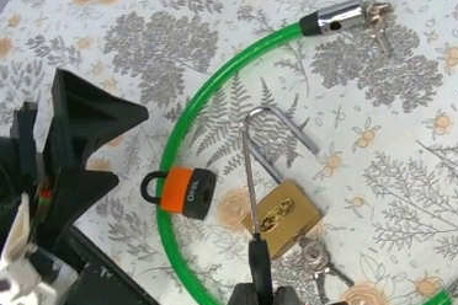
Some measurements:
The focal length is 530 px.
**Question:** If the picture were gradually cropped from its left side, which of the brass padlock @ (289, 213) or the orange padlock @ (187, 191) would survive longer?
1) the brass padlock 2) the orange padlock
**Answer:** 1

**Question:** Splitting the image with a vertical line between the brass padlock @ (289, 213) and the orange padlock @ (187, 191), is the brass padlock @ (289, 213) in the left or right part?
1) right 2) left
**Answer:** 1

